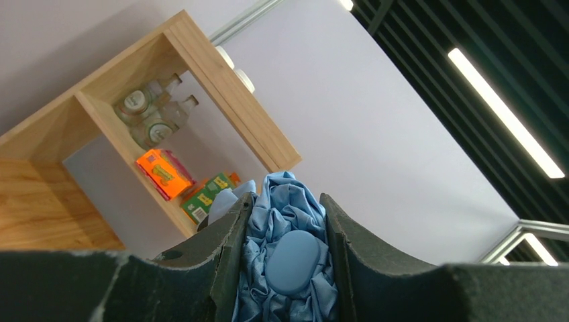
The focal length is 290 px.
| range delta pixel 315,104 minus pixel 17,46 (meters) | 0.36 |
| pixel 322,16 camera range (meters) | 0.88 |
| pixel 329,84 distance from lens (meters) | 0.87 |
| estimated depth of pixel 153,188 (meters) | 0.57 |
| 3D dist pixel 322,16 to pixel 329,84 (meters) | 0.21 |
